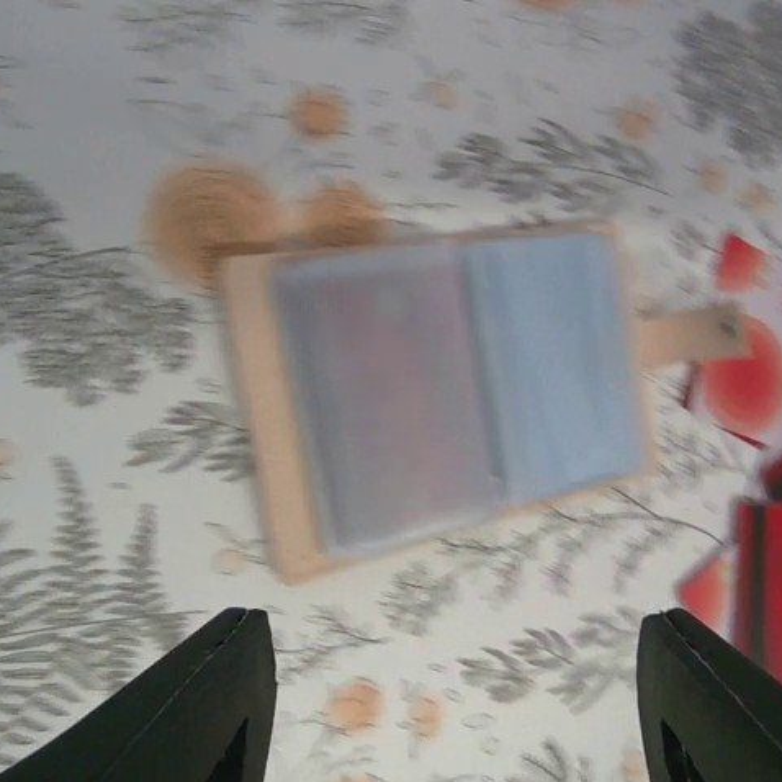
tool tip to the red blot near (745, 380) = 26.3 centimetres
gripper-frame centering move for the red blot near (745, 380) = 13.0 centimetres to the right, 5.9 centimetres down
